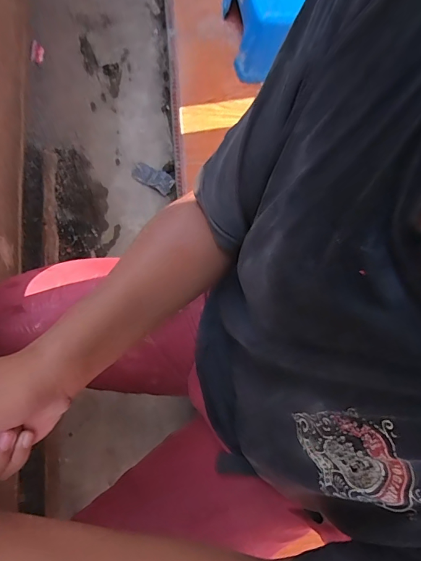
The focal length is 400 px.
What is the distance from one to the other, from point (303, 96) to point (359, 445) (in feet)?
0.707

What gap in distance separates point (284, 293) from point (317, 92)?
0.407 feet

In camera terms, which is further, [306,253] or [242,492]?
[242,492]

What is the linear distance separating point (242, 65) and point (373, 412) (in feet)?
3.716

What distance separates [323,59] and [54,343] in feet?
0.833

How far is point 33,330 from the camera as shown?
0.524 metres

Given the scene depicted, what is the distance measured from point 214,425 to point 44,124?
2.998 ft

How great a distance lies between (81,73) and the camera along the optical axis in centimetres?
116.6

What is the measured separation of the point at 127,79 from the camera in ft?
3.915

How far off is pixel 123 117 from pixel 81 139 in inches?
5.02

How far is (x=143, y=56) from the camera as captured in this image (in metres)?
1.211

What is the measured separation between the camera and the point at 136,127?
1.123m

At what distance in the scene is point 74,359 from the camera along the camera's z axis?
11.69 inches

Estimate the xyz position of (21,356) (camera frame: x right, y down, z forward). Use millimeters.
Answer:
(-137, 56, 277)

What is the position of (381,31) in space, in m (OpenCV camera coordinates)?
(0.085, -0.123, 0.231)

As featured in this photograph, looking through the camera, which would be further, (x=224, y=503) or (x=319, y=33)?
(x=224, y=503)

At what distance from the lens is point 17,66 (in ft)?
3.297

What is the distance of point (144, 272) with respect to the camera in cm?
37.9

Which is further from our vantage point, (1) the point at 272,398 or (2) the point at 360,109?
(1) the point at 272,398

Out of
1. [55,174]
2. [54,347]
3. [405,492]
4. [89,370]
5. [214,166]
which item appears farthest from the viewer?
[55,174]

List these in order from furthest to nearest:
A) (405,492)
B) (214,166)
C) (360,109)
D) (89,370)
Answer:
(214,166), (89,370), (360,109), (405,492)

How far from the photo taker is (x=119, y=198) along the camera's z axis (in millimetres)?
1053

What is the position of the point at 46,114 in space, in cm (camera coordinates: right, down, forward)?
(-42.4, -41.3, 107.3)
